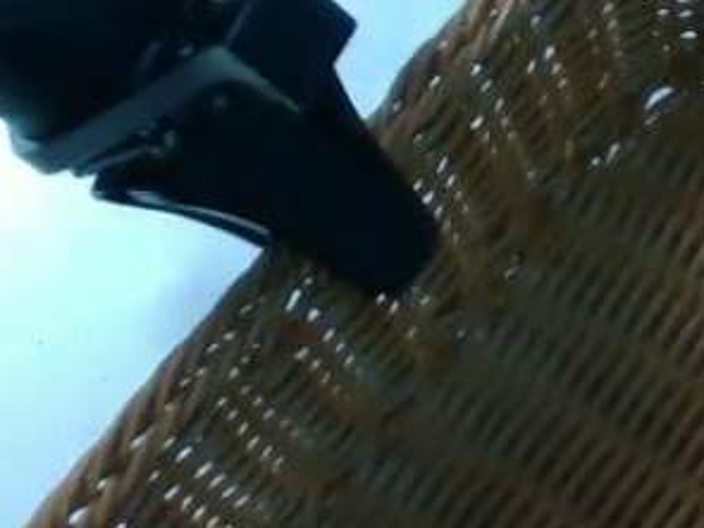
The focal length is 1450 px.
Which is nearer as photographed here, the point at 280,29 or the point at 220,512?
the point at 280,29

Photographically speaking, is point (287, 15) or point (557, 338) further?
point (557, 338)

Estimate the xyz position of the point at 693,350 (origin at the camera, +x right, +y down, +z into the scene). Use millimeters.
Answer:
(92, 23, 388)

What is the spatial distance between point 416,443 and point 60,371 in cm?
10.7

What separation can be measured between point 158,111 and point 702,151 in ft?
0.585

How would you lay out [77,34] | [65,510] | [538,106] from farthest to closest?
[538,106]
[65,510]
[77,34]

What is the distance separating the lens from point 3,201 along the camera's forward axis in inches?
17.87

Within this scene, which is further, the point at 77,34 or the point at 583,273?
the point at 583,273

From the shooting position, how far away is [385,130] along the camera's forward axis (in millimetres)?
372

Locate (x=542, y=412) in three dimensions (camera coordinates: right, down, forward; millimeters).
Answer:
(51, 40, 386)

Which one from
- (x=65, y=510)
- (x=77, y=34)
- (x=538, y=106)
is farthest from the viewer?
(x=538, y=106)

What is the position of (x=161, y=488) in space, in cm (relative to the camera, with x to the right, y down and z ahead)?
(-4.7, 5.5, 36.0)

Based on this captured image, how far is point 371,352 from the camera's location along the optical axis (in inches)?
15.31

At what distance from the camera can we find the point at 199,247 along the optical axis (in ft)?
1.428

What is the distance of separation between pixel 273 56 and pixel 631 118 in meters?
0.151

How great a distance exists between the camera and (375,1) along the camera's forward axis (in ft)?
1.538

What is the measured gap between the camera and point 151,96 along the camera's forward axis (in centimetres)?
30.2

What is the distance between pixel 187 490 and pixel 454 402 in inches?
3.00

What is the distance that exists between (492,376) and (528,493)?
0.035 m

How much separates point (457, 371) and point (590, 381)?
3.7 centimetres

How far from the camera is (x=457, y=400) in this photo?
39.2cm

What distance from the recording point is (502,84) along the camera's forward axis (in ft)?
1.275

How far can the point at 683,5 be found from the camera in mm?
418
